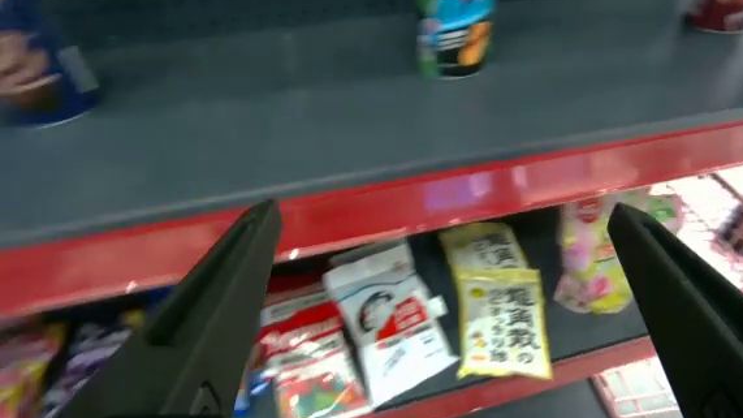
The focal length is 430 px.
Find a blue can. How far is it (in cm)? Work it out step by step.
Location: (47, 80)
Edges: (49, 20), (49, 124)
Apparent span = 124 - 20 = 104 px
Real span ≈ 8.0 cm
Distance = focal length × real span / apparent span = 430 × 8.0 / 104 = 33.1 cm
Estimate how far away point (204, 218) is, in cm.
27.2
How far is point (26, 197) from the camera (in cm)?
28.5
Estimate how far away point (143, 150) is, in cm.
32.0
